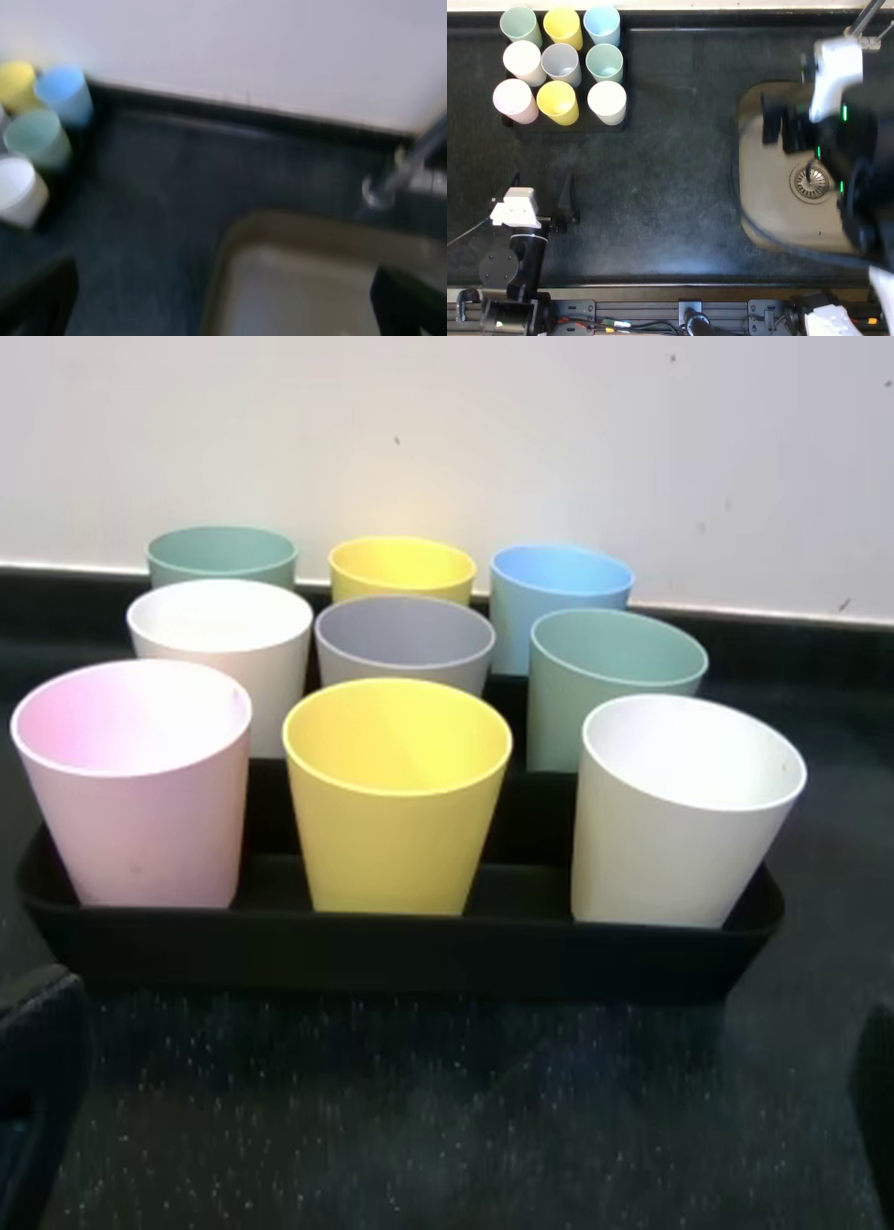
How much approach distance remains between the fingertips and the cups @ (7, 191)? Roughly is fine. Around 24 cm forward.
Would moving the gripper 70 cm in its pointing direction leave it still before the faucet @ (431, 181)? No
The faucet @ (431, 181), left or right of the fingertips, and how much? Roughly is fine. Looks like 27 cm to the right.
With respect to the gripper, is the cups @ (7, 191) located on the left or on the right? Confirmed: left.
